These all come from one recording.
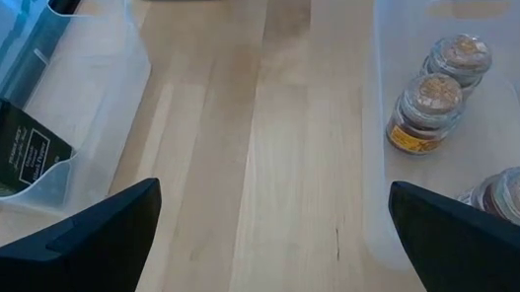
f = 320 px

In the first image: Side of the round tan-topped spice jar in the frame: right.
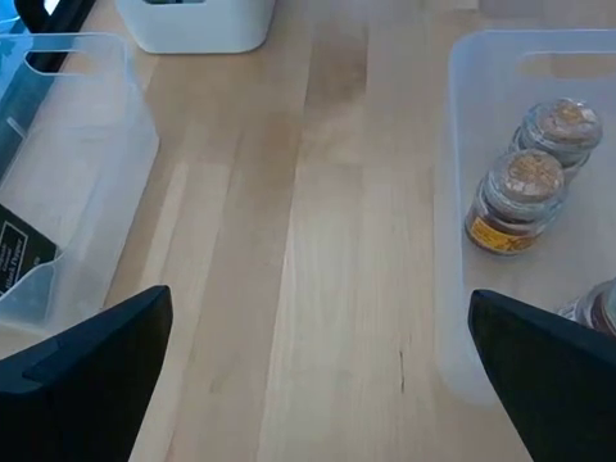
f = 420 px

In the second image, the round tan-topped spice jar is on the right.
